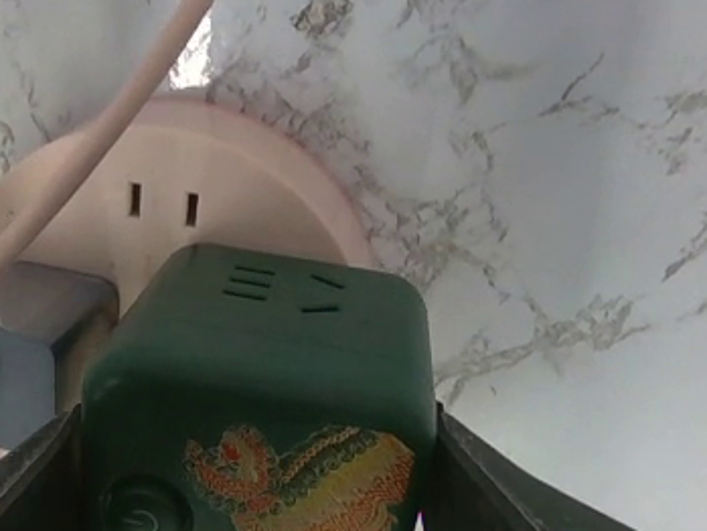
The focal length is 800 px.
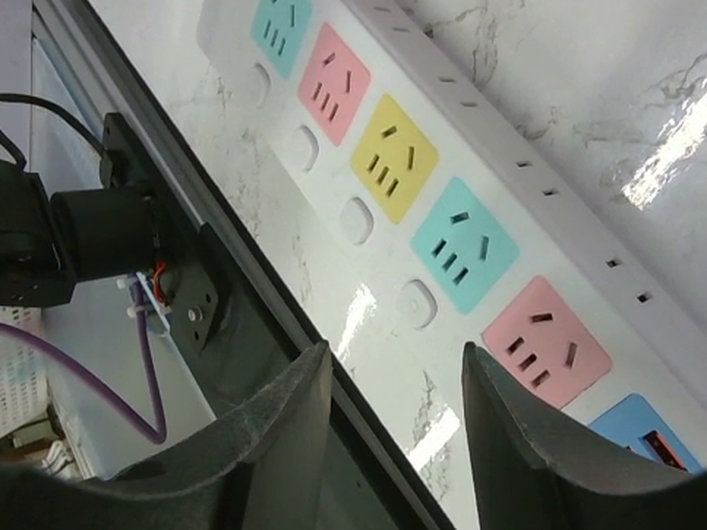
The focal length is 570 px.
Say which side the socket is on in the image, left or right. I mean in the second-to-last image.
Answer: left
